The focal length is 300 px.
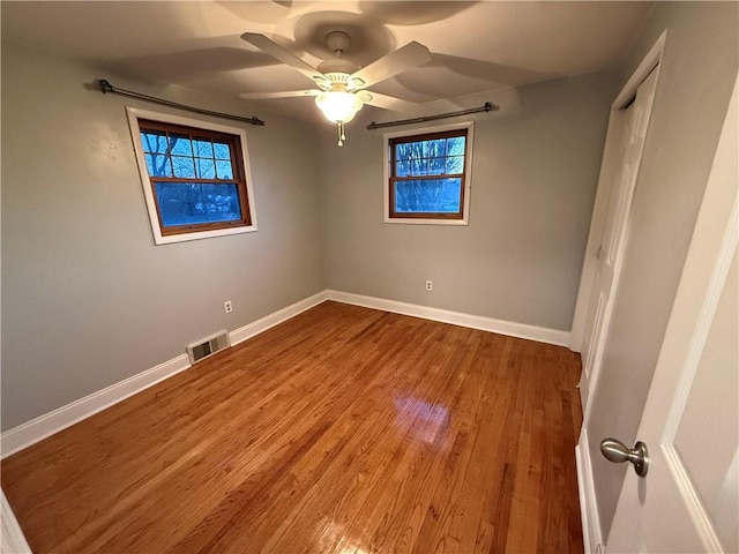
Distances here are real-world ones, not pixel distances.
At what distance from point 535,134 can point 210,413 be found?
3340mm

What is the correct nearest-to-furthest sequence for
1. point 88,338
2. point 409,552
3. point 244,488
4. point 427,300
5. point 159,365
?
1. point 409,552
2. point 244,488
3. point 88,338
4. point 159,365
5. point 427,300

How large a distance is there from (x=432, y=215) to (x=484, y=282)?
89cm

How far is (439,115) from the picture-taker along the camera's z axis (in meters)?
2.79

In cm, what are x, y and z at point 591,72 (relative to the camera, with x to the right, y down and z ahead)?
(166, -153, 221)

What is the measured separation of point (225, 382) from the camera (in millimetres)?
2371

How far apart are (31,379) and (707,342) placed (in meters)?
2.98

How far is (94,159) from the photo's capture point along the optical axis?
6.36ft

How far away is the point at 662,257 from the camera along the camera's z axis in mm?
963

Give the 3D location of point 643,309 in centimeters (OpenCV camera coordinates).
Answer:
(97, 12, 105)

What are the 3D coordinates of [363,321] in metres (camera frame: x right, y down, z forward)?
(-0.07, 0.52, 3.46)

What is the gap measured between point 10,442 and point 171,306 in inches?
44.4

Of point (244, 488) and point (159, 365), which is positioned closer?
point (244, 488)

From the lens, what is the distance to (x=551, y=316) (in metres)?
2.82

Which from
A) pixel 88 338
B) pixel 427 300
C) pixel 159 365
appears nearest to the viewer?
pixel 88 338

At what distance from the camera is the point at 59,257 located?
1861 millimetres

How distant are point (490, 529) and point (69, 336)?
2687 millimetres

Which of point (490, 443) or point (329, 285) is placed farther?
point (329, 285)

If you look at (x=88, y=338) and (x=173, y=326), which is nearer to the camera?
(x=88, y=338)

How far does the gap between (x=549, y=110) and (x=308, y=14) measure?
2.02 metres

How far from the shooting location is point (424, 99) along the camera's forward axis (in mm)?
2771

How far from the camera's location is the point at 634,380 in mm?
1037

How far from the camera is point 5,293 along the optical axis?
168cm
